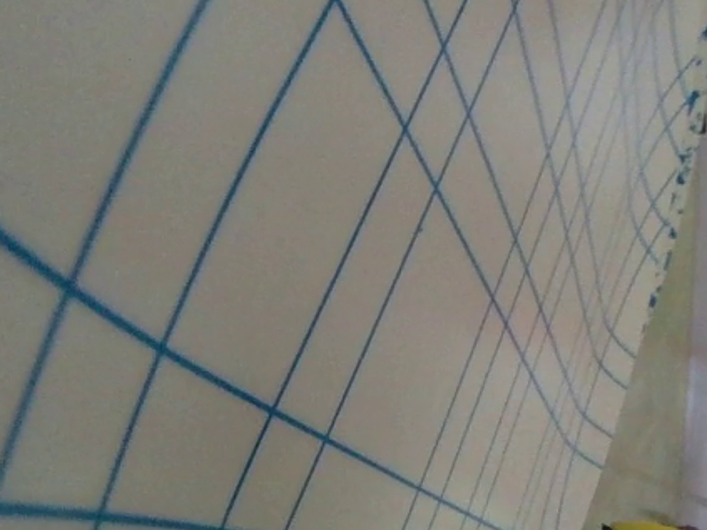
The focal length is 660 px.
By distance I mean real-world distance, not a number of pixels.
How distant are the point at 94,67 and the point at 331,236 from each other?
0.155 feet

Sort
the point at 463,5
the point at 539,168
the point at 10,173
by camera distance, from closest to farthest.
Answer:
the point at 10,173 → the point at 463,5 → the point at 539,168

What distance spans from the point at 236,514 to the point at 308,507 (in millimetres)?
19

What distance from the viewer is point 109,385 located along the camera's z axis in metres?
0.080

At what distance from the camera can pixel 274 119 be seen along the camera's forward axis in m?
0.092

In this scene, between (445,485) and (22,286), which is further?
(445,485)

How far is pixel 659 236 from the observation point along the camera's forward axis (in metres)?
0.249

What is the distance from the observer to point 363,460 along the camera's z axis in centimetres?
12.9

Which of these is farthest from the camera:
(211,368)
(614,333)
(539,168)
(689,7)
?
(614,333)

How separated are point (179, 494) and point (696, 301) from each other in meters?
0.388

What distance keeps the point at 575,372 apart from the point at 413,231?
0.392 feet

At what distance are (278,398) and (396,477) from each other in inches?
1.86

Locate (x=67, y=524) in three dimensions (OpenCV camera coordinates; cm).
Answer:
(-3.3, 3.0, 7.7)

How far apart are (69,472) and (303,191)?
49mm

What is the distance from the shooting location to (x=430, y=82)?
11.8cm

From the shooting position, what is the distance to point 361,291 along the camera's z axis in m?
0.118

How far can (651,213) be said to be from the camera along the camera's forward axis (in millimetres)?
234

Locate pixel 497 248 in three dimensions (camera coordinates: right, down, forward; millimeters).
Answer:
(34, -4, 153)

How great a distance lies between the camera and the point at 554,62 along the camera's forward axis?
15.0 cm

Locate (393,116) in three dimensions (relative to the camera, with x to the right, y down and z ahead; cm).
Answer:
(0.7, -2.5, 11.3)

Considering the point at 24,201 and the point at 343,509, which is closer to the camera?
the point at 24,201

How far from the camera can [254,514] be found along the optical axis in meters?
0.106

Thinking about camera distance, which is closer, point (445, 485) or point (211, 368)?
point (211, 368)
